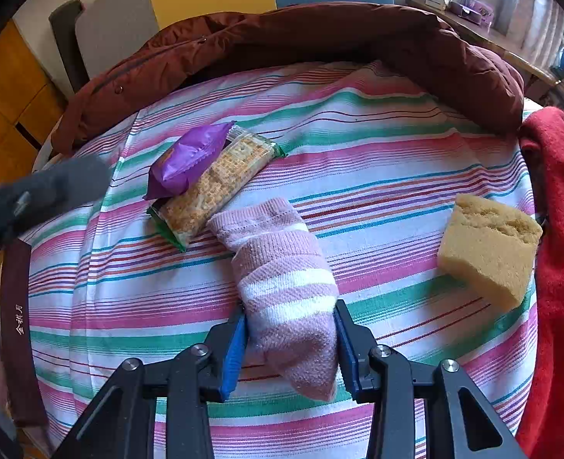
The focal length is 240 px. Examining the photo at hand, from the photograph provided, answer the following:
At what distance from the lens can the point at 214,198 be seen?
0.520 feet

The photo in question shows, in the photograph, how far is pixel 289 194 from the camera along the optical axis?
167 mm

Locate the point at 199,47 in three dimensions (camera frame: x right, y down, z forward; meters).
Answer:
(-0.105, -0.230, 0.220)

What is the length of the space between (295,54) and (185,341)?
319mm

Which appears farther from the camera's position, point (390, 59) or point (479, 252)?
point (390, 59)

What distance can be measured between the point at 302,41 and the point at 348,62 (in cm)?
6.4

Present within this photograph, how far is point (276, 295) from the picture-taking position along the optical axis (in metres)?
0.09

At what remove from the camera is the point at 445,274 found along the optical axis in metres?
0.13

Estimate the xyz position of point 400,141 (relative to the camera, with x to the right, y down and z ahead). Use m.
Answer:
(0.102, -0.078, 0.177)

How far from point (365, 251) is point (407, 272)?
0.104ft

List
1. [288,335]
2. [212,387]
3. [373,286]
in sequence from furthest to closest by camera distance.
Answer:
1. [373,286]
2. [288,335]
3. [212,387]

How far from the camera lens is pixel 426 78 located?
0.608 ft

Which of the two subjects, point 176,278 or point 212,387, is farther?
point 176,278

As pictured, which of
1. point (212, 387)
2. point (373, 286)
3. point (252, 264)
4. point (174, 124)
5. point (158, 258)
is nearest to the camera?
point (212, 387)

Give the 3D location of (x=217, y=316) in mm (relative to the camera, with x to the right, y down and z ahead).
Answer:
(-40, 53, 137)

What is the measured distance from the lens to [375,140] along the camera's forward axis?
7.09 inches

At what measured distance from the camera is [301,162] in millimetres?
177

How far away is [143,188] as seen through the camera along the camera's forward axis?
0.19 m

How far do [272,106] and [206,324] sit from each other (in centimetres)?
19.9

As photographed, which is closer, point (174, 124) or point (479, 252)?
point (479, 252)

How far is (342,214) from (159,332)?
0.15 metres

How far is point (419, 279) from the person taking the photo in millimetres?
131

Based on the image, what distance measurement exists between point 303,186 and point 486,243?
129 millimetres
